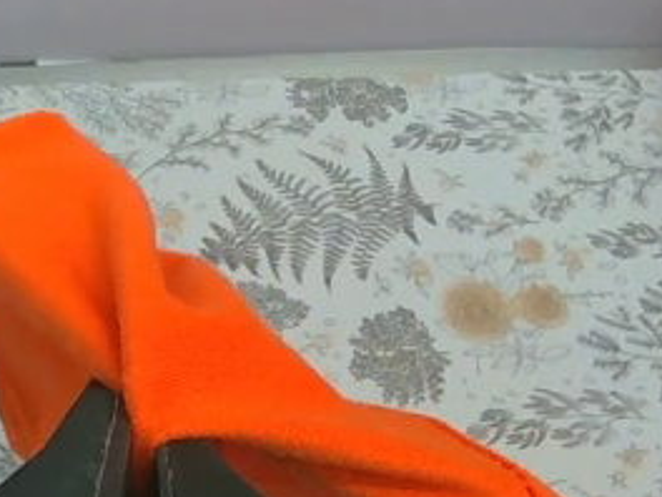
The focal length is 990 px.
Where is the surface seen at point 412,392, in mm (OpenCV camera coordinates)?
(45, 83, 581)

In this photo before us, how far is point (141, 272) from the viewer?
0.448 feet

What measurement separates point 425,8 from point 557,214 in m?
0.17

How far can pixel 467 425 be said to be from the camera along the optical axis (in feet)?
1.89

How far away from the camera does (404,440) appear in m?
0.13

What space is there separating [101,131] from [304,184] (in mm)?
136

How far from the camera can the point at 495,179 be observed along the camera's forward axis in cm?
66.8

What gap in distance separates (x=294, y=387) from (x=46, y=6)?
55.5cm

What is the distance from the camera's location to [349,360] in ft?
1.91

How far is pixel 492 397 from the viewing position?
0.59m

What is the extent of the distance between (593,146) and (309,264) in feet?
0.71

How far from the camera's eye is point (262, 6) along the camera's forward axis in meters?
0.67

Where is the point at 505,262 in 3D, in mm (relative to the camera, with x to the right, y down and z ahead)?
(105, 9, 637)

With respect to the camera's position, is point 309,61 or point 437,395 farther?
point 309,61

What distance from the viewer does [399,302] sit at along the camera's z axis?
23.95 inches

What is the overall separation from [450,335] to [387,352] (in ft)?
0.13

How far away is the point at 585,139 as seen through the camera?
0.70 metres

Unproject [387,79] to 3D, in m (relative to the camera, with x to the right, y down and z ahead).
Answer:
(0.036, -0.115, 0.694)

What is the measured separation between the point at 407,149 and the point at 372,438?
1.799 feet
